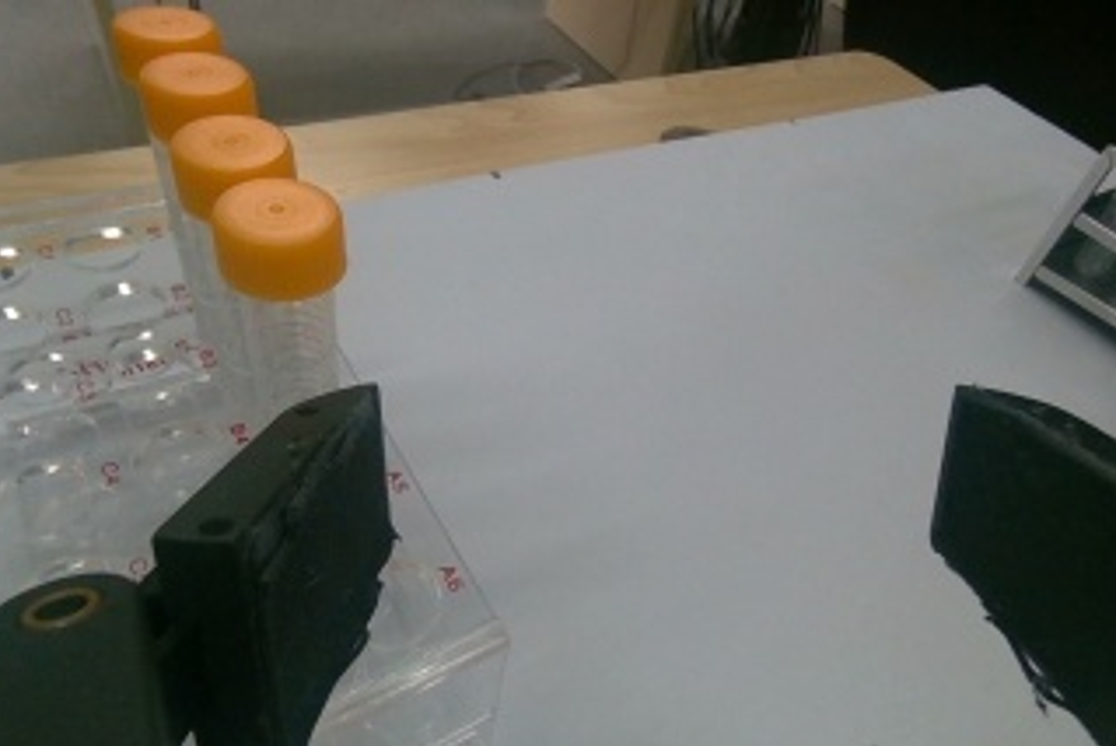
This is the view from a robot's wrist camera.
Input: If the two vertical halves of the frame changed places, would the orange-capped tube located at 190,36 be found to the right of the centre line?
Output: yes
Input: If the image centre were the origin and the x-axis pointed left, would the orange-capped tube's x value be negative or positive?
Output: positive
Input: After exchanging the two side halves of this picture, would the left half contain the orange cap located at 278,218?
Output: no
